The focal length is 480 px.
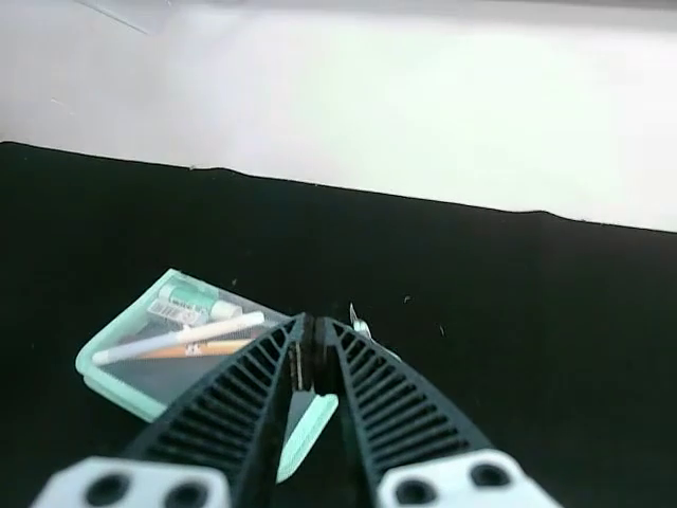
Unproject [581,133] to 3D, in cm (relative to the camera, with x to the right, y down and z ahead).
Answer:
(26.4, -13.8, 54.8)

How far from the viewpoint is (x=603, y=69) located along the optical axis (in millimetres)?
513

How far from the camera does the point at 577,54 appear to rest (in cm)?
50.5

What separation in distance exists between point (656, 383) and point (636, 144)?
293 mm

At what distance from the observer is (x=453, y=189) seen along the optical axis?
2.008ft

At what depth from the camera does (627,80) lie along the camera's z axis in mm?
515

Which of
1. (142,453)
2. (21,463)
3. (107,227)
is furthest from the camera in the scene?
(107,227)

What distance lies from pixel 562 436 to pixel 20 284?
50.9cm

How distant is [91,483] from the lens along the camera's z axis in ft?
0.236

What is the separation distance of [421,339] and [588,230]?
25.6 centimetres

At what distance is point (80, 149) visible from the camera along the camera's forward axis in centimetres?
71.3

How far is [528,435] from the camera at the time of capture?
0.355 metres

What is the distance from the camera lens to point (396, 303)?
1.473 ft

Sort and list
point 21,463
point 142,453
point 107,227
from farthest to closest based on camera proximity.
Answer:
1. point 107,227
2. point 21,463
3. point 142,453

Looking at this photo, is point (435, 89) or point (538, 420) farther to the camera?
point (435, 89)

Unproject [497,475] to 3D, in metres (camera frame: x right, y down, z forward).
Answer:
(0.024, 0.035, 0.076)

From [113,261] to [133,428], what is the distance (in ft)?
0.657

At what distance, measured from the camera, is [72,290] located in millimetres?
467

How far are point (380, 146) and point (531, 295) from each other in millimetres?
264

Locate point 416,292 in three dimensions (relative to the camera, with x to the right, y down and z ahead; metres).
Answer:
(0.064, 0.037, 0.459)

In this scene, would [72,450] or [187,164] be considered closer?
[72,450]

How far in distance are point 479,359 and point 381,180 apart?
0.974 ft

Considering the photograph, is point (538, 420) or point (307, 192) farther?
point (307, 192)
